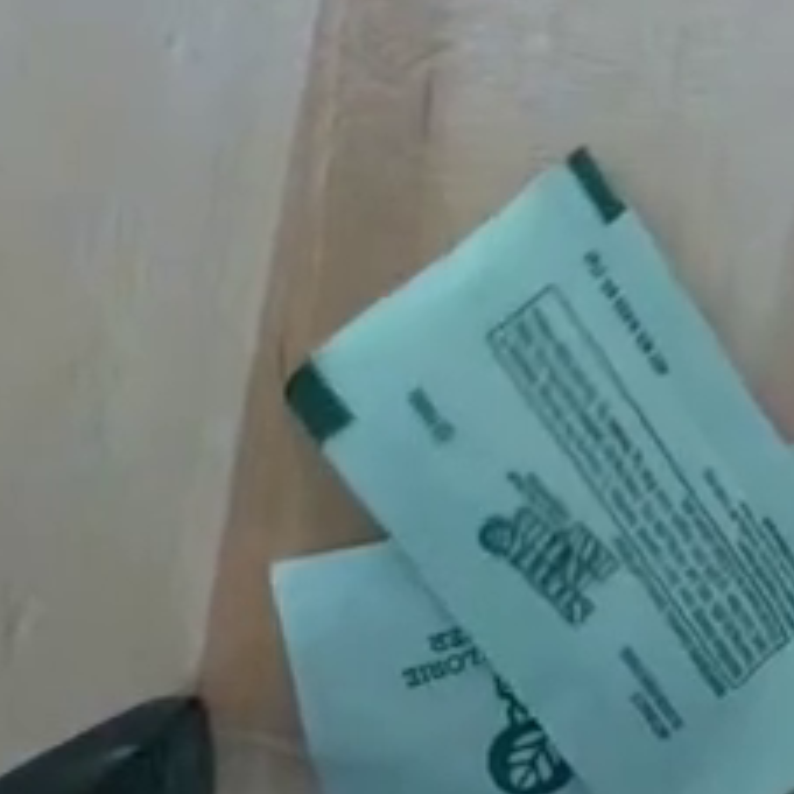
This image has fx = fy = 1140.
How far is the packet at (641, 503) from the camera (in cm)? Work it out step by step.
Real span ≈ 3.4 cm
Edges: (473, 633), (762, 411)
Span in pixels = √((762 − 473)² + (633 − 411)²) = 364 px
Depth = focal length × real span / span in pixels = 1140 × 3.4 / 364 = 10.6 cm
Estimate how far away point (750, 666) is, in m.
0.11
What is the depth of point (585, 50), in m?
0.10
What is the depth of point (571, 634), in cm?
10.7
